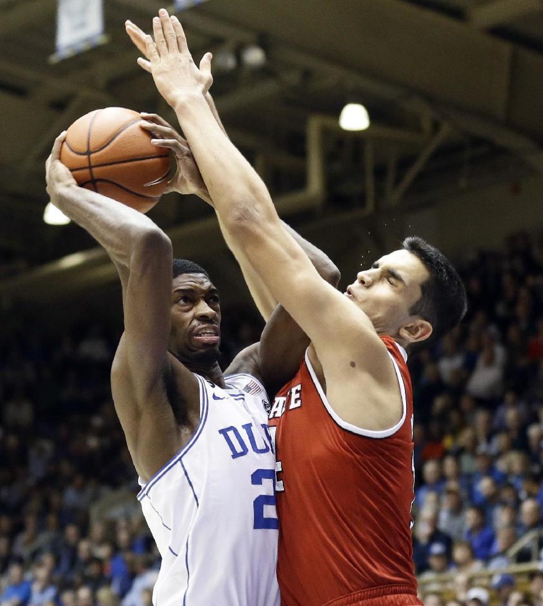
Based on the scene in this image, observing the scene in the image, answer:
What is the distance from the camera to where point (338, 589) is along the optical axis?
3.20 m

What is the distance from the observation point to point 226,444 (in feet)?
11.1

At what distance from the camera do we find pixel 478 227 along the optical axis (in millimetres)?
16891

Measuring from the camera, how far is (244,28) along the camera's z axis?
11.0 m

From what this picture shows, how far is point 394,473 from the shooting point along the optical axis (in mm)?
3316

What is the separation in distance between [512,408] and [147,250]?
925cm

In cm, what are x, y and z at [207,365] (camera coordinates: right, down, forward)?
(-22, 22, 375)

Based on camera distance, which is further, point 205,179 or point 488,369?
point 488,369

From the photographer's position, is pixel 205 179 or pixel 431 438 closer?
pixel 205 179

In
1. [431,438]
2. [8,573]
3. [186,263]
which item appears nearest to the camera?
[186,263]

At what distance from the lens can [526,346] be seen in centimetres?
1314

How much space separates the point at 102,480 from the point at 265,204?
14.3 m

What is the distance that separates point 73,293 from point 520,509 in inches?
539

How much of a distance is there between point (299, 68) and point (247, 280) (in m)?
10.1

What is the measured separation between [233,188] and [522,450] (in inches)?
339

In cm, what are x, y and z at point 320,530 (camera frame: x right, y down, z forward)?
(15, 69, 325)

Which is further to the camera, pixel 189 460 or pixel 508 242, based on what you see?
pixel 508 242

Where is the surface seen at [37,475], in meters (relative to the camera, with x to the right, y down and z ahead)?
(-3.88, 2.86, 17.78)

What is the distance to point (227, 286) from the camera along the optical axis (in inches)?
783

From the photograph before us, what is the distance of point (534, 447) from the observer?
434 inches

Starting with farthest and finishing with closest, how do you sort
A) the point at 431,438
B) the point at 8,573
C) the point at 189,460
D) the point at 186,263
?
1. the point at 8,573
2. the point at 431,438
3. the point at 186,263
4. the point at 189,460

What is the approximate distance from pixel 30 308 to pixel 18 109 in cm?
858

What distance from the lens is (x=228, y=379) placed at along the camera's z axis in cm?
388
